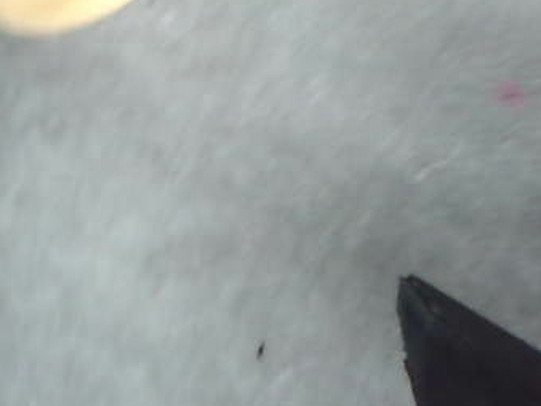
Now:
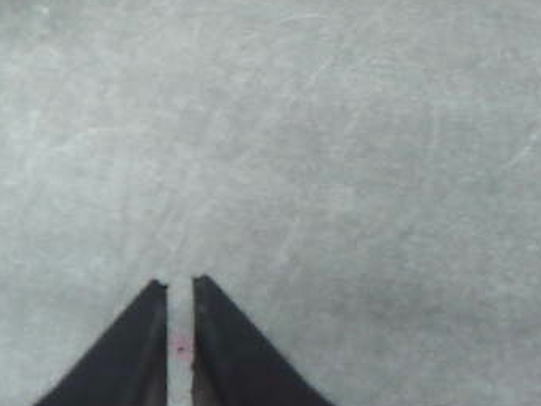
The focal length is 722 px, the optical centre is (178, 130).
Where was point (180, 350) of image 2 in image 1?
[501, 98]
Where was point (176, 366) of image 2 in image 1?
[502, 110]
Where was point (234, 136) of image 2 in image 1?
out of view
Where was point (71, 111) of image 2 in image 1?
out of view
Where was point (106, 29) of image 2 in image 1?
out of view
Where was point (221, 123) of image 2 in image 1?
out of view
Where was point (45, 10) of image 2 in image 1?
out of view
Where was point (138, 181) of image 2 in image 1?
out of view
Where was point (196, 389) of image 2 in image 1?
on the gripper
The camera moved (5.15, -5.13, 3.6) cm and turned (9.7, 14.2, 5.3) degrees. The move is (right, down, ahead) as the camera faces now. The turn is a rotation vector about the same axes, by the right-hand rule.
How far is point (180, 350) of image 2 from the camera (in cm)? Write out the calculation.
Same point in image 1: (501, 98)
Lens distortion: small
Corrected for the turn = (501, 98) rotated by (-9.7, -14.2, -5.3) degrees = (306, 199)
Disparity in y = 199 - 350 = -151 px
Pixels from centre = 199 - 130 = 69 px
Depth = (focal length · move down - pixels from centre · move ahead) / disparity = (722 · (-5.13) - 69 · 3.6) / (-151) = (-3703.86 - 248.4) / (-151) = -3952.26 / (-151) = 26.2 cm
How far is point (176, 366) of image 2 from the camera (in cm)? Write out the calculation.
Same point in image 1: (502, 110)
Lens distortion: small
Corrected for the turn = (502, 110) rotated by (-9.7, -14.2, -5.3) degrees = (309, 210)
Disparity in y = 210 - 366 = -156 px
Pixels from centre = 210 - 130 = 80 px
Depth = (focal length · move down - pixels from centre · move ahead) / disparity = (722 · (-5.13) - 80 · 3.6) / (-156) = (-3703.86 - 288) / (-156) = -3991.86 / (-156) = 25.6 cm
